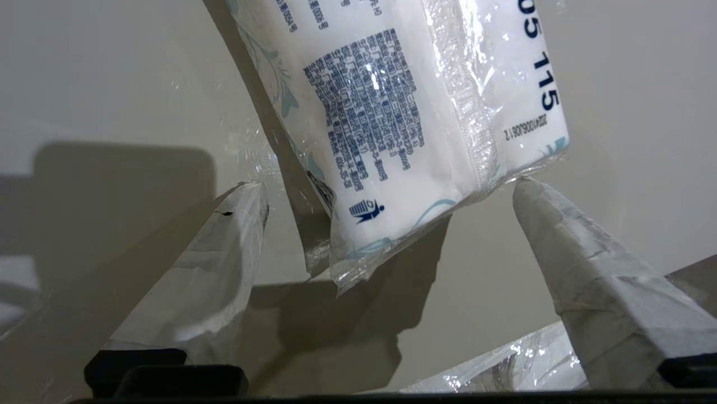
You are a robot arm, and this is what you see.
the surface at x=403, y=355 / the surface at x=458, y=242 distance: 6.0 cm
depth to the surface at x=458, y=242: 17.7 cm
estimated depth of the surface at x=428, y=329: 17.6 cm
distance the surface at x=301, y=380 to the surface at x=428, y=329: 6.4 cm
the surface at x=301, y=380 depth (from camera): 16.7 cm
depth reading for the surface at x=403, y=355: 17.4 cm
